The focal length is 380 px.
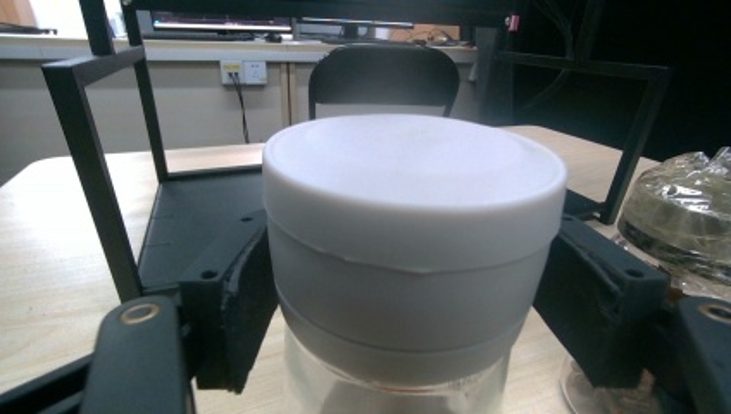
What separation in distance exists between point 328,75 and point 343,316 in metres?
1.197

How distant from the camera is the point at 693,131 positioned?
1.182 metres

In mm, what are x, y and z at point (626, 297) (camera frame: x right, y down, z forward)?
(46, 16, 66)

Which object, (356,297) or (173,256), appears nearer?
(356,297)

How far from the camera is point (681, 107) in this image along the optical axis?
121.0cm

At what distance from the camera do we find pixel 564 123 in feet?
5.447

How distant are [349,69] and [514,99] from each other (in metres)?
0.956

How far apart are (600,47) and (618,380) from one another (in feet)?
5.866

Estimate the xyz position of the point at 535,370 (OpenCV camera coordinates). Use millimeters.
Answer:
(105, 100, 231)

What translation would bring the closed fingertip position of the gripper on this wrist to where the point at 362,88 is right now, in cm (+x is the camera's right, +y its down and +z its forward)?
(-1.9, -40.1, 111.8)

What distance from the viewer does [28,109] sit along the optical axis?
4.635 ft

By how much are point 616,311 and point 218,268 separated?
2.92 inches

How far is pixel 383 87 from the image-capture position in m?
1.244

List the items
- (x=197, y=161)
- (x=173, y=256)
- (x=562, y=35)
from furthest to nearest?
(x=562, y=35), (x=197, y=161), (x=173, y=256)

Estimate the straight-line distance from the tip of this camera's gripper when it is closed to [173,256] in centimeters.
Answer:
26.6

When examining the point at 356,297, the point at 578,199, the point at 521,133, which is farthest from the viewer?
the point at 521,133

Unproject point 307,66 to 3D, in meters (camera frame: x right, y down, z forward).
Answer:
(-0.268, -0.658, 1.732)

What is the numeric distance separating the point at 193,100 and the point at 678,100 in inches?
71.37

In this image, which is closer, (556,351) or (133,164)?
(556,351)

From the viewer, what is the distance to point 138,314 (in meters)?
0.063

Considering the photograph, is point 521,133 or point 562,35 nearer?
point 521,133

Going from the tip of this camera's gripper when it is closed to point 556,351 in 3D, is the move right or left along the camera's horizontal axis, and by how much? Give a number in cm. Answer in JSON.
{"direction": "right", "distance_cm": 11.6}

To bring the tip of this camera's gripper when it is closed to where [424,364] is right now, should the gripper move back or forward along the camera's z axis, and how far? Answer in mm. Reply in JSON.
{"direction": "back", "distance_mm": 48}

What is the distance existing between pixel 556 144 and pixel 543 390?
2.150ft

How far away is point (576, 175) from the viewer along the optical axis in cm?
58.0

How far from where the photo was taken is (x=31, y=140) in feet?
4.760

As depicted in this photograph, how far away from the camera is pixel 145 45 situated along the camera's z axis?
147.4 centimetres
